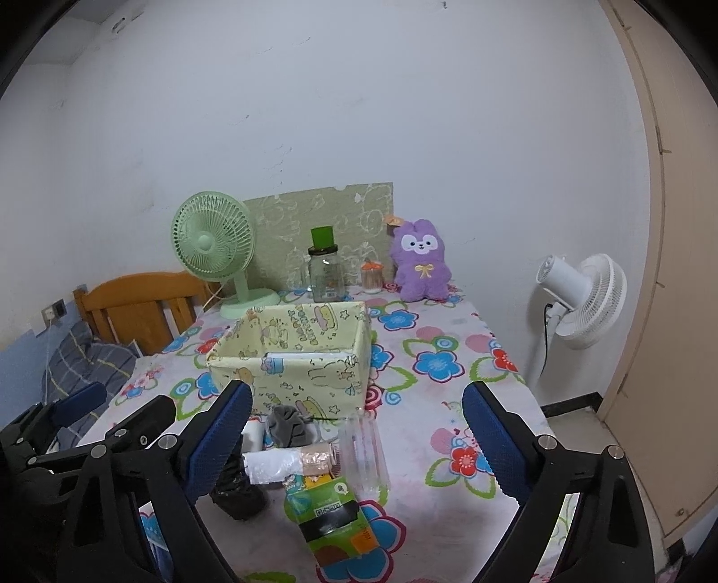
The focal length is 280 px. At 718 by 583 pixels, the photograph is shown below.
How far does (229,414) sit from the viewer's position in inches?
3.42

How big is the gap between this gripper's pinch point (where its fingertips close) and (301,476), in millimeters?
171

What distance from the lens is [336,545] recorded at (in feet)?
0.517

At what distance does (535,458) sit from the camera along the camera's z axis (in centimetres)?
5.9

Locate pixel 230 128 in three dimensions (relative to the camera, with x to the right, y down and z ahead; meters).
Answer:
(-0.367, -0.523, 0.619)

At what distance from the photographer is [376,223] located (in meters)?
0.728

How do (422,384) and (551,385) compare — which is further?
(551,385)

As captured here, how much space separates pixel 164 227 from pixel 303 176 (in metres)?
0.518

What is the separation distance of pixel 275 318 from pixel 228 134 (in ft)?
1.990

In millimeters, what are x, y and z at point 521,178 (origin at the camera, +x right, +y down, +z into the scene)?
(479, -377, 639)

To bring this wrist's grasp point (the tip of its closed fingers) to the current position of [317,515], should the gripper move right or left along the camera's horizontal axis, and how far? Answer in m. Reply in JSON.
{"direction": "left", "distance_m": 0.033}

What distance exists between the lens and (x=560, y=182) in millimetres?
625

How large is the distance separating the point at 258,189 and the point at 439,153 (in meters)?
0.509

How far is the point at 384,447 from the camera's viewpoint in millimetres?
284

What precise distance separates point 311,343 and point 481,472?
1.047ft

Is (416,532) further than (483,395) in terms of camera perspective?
Yes

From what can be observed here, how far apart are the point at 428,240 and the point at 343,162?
12.11 inches

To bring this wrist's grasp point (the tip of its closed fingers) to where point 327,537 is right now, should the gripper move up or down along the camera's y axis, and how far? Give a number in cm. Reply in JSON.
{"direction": "down", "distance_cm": 14.6}

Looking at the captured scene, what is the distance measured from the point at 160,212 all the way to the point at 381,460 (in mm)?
959

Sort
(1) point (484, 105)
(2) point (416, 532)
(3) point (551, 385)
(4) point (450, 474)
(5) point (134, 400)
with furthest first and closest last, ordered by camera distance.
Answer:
(3) point (551, 385), (1) point (484, 105), (5) point (134, 400), (4) point (450, 474), (2) point (416, 532)

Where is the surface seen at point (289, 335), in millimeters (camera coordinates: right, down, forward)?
(-112, 47, 447)

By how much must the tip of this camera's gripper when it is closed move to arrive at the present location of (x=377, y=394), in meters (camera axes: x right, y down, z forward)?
(0.027, 0.084, 0.241)

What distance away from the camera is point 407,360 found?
1.432 feet

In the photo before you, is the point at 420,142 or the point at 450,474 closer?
the point at 450,474

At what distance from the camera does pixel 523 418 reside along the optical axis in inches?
11.13

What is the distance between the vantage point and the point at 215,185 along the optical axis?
69.2 cm

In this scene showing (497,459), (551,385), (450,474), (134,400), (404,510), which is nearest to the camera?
(497,459)
